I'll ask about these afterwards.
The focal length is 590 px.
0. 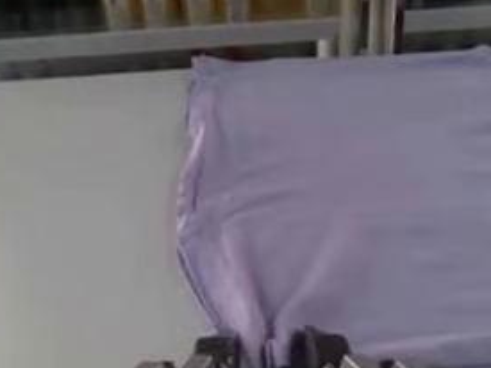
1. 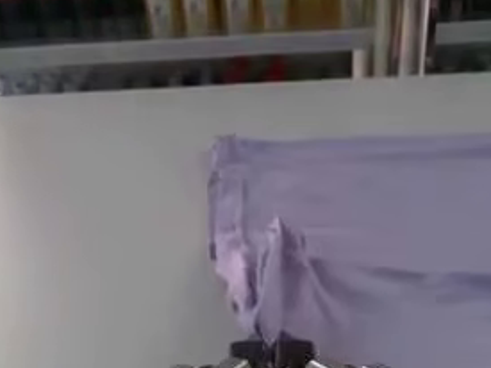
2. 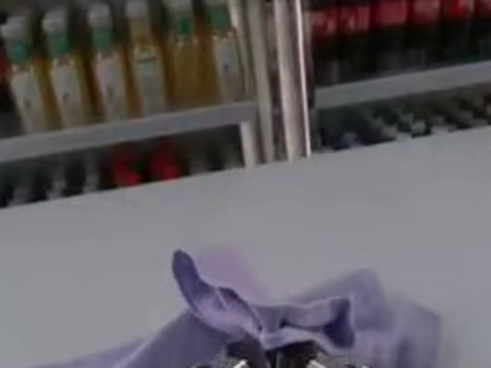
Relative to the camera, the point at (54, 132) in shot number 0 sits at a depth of 45.8 cm.
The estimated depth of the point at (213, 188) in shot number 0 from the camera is 36.5 cm.
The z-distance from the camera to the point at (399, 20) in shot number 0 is 101.4 cm.
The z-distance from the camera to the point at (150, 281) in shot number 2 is 41.8 cm.
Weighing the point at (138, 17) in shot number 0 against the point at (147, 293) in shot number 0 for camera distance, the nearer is the point at (147, 293) in shot number 0.
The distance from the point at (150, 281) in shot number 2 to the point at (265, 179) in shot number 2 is 18.5 cm.
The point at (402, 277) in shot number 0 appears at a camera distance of 28.2 cm.
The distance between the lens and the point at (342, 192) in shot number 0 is 35.4 cm.
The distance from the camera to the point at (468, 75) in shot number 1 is 62.9 cm.
